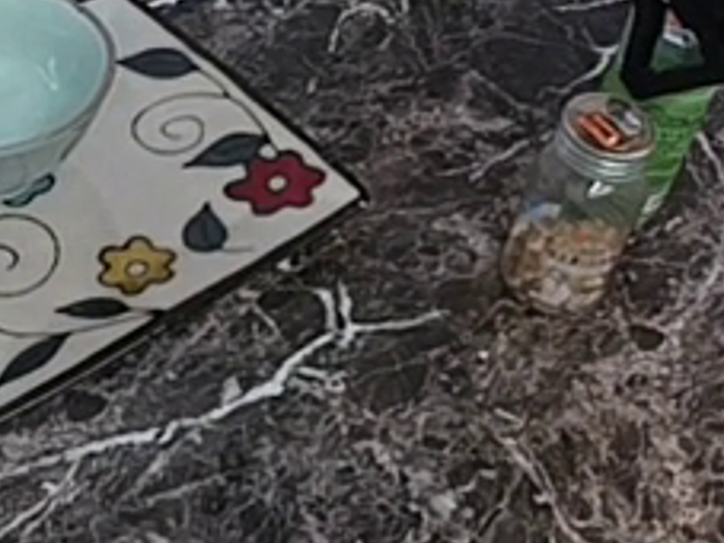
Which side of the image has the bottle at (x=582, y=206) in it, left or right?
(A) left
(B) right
(B) right
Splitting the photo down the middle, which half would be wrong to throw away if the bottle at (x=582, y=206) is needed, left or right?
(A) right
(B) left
(A) right
